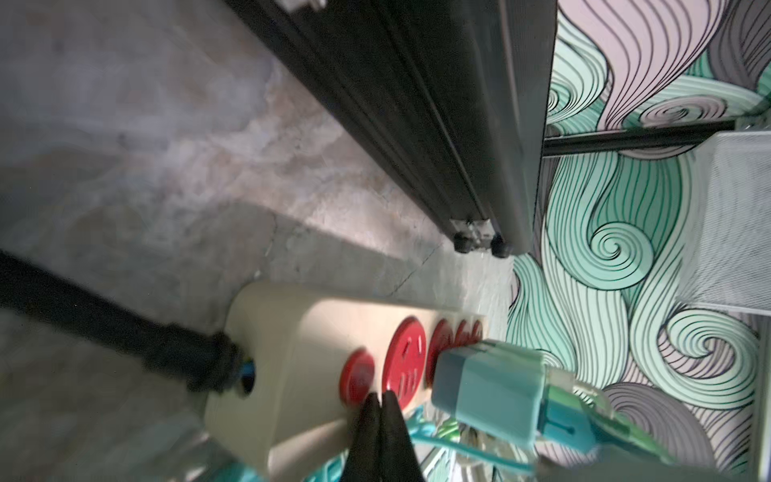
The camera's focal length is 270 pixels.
How much must you move, and which ways, to put your fingers on the cream power strip at <300, 342>? Roughly is fine.

Roughly 20 millimetres to the left, 37 millimetres up and 12 millimetres back.

The gripper needs to line up with the teal charger at <488, 384>; what side-to-side move does that take? Roughly is fine.

About 49 millimetres to the right.

Question for the scene: gripper goes 8.3 millimetres ahead in its facing direction — is the teal charger at <488, 384> still beyond it?

yes

